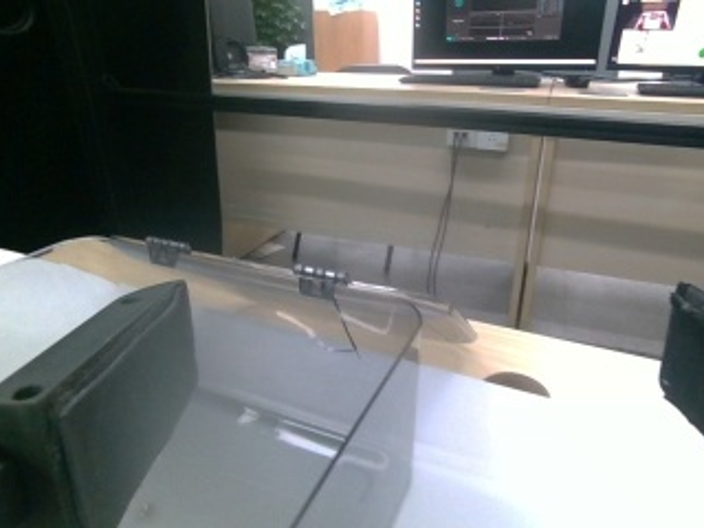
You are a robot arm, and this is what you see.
Operator: Is it the spot at (533, 379) or the spot at (227, 236) that's farther from the camera?
Robot: I think the spot at (227, 236).
Operator: Is it the spot at (64, 86) or the spot at (544, 502) that's farther from the camera?
Robot: I think the spot at (64, 86).
Operator: I'd like the distance from the camera to the spot at (654, 58). In m, please.
Robot: 1.31 m from the camera.
Operator: From this vantage point, how far off is the spot at (16, 232) (m)?
Robot: The depth is 1.36 m.
Operator: camera to the spot at (465, 174) distance pls
In m, please.
Robot: The camera is 1.37 m from the spot at (465, 174).
Operator: What distance is there between the spot at (227, 236) and the spot at (544, 502) (m)?
Robot: Straight line: 1.93 m.
